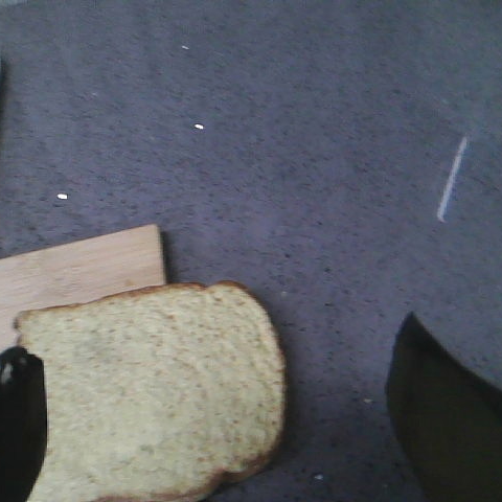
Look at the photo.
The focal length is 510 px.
gripper approach distance the bread (inches) ... 5.2
the bread left-right offset from the jaws (inches; use signs: + is left) ... +0.9
